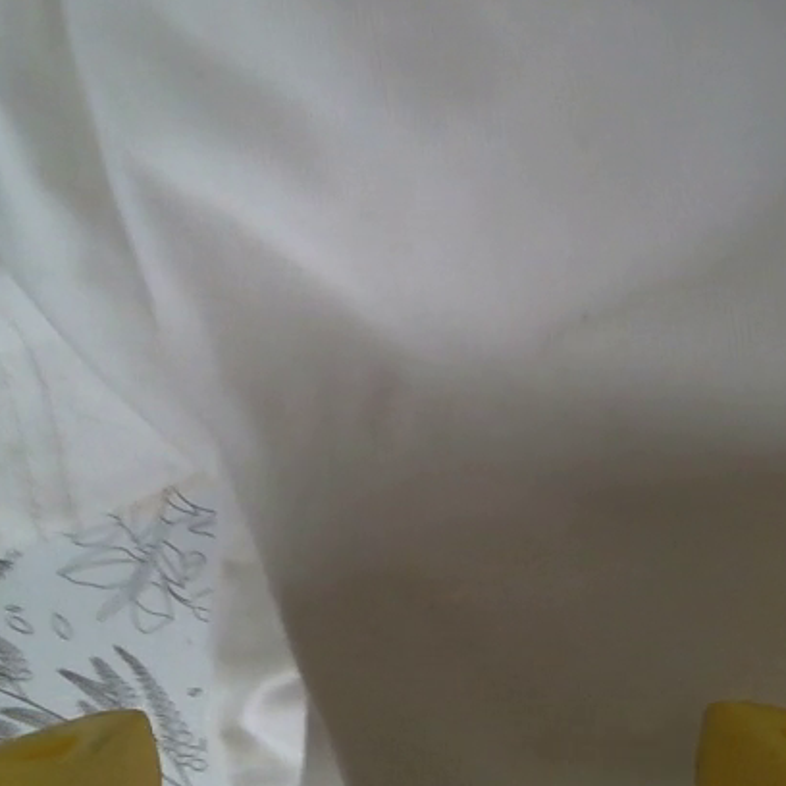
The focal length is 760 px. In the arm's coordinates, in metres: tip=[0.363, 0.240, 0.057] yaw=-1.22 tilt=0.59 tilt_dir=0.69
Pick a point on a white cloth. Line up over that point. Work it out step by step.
White cloth: pixel (588, 330)
Going straight down, the gripper lands at: (476, 684)
Error right in the picture: about 0.022 m
Error up in the picture: about 0.061 m
Picture right, in the arm's axes = (cos(yaw), sin(yaw)) = (cos(-1.22), sin(-1.22)) = (0.344, -0.939)
Picture up, in the arm's axes = (-sin(yaw), cos(yaw)) = (0.939, 0.344)
Move = error right * picture right + error up * picture up = 0.022 * (0.344, -0.939) + 0.061 * (0.939, 0.344) = (0.065, 0.000) m
Goal = tip + move = (0.363, 0.240) + (0.065, 0.000) = (0.428, 0.240) m
Distance to move = sqrt(0.065^2 + 0.000^2) = 0.065 m
Lined up before the move (within 0.02 m)? 0.065 >= 0.02, so no
